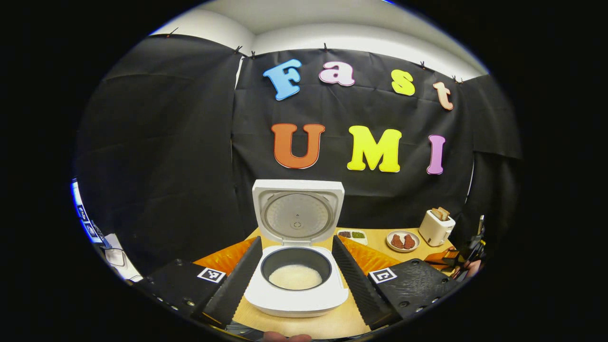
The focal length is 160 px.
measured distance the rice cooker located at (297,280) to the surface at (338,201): 12.0 inches
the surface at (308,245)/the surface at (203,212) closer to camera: the surface at (308,245)
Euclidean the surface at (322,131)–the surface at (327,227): 24.3 inches
